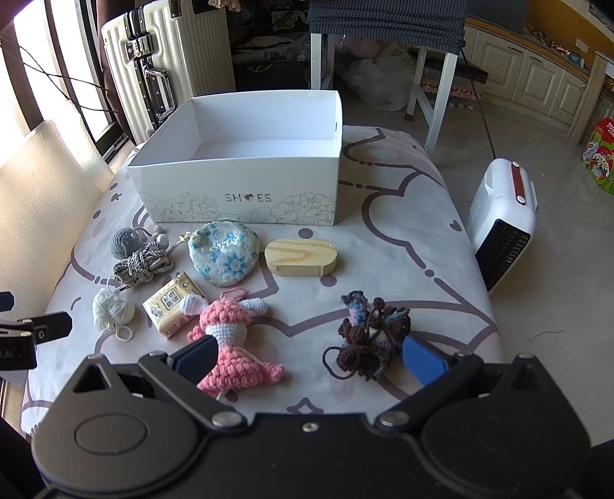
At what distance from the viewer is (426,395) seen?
6.3 cm

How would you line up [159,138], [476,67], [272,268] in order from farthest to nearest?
[476,67]
[159,138]
[272,268]

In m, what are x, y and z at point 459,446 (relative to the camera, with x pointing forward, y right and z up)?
(0.043, 0.029, -0.036)

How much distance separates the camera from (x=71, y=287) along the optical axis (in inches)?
14.07

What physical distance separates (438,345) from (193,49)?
2.470 feet

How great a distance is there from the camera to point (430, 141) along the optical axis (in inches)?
27.69

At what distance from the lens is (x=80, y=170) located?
1.526 feet

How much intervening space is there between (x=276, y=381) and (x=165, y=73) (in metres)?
0.662

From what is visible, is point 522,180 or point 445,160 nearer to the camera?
point 522,180

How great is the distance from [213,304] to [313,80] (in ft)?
2.021

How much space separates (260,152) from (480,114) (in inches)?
48.93

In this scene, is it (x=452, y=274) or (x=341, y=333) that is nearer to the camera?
(x=341, y=333)

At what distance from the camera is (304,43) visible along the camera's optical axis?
0.826 m

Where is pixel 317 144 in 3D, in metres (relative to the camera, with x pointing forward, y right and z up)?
(0.554, 0.009, 0.250)

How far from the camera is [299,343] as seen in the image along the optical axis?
313mm

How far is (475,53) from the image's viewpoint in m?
1.026

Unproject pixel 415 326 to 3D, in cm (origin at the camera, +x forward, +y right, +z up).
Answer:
(32.3, 12.2, -7.3)

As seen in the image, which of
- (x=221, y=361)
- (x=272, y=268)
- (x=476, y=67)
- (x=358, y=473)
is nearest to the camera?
(x=358, y=473)

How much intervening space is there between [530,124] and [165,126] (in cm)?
180.9

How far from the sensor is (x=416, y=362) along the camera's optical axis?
0.344 feet

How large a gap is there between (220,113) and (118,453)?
0.613m

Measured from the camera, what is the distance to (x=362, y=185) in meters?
0.475

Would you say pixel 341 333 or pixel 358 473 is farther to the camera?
pixel 341 333
